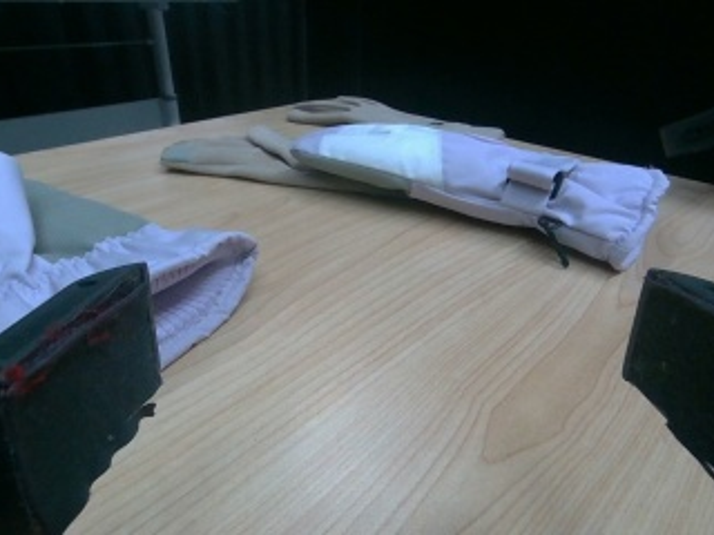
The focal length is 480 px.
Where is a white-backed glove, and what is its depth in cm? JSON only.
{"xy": [514, 186], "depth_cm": 28.4}
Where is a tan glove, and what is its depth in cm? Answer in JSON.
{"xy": [346, 110], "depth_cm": 54.5}
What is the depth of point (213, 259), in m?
0.217
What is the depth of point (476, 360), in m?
0.201
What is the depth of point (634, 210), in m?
0.259
